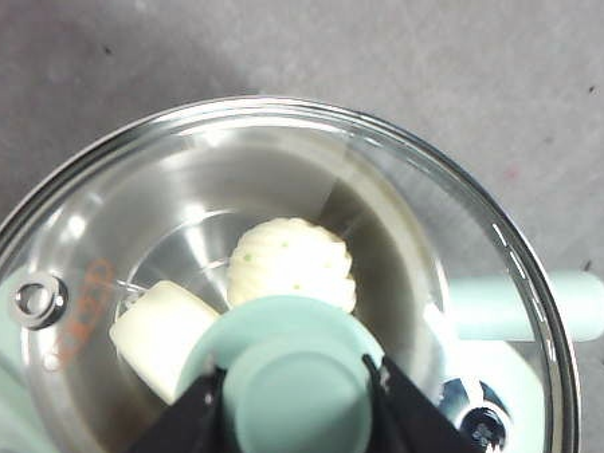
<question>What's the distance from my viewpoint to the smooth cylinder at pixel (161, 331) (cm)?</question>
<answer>23.7 cm.</answer>
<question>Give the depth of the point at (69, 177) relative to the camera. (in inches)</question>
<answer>6.1 in.</answer>
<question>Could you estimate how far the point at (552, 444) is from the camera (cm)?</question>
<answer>15.6 cm.</answer>
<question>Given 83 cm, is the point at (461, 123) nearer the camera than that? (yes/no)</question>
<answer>Yes.</answer>
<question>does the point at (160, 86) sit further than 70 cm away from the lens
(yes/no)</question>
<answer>No.</answer>
